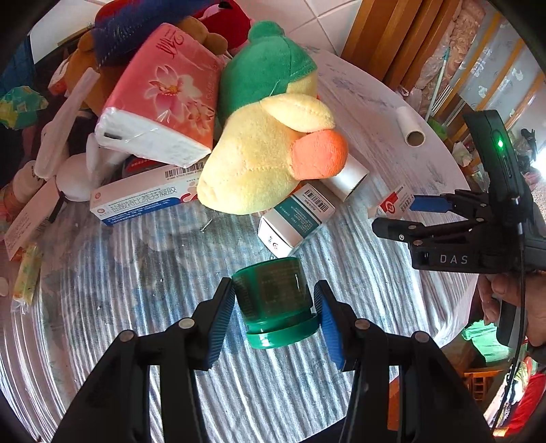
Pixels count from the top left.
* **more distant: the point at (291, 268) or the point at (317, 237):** the point at (317, 237)
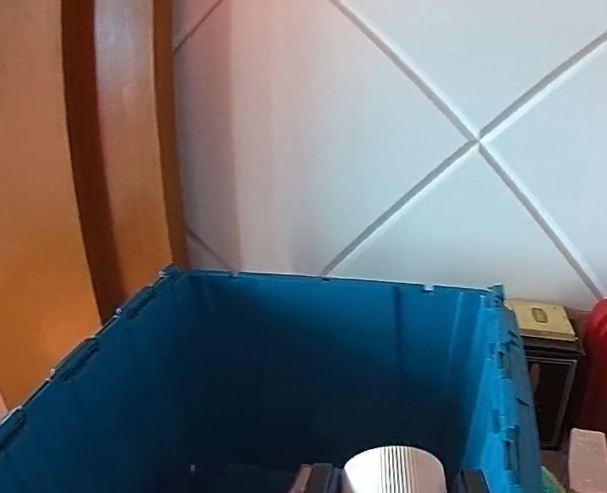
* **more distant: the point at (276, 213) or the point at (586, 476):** the point at (276, 213)
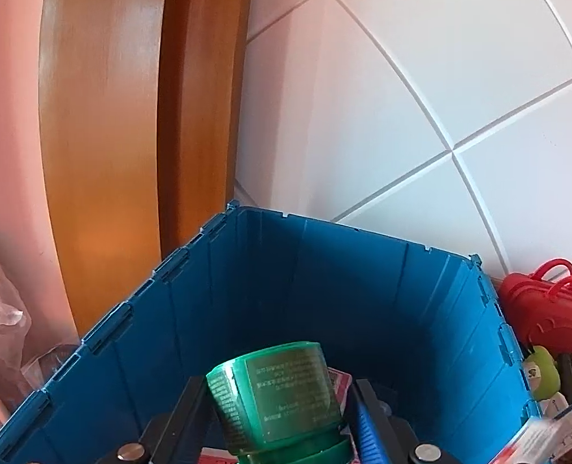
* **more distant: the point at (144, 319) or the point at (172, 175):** the point at (172, 175)
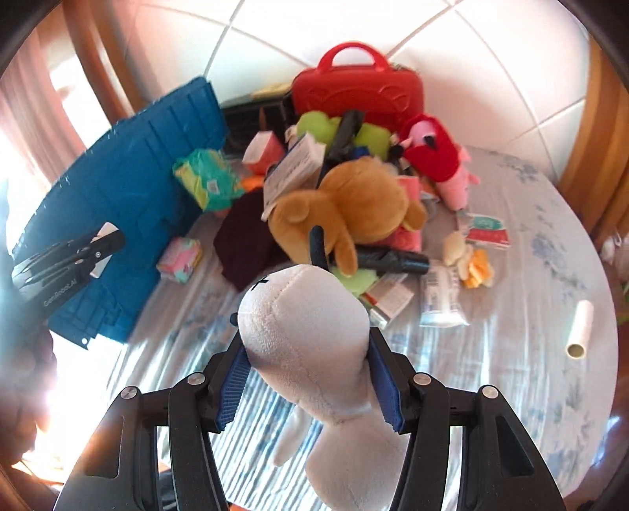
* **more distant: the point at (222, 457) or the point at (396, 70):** the point at (396, 70)
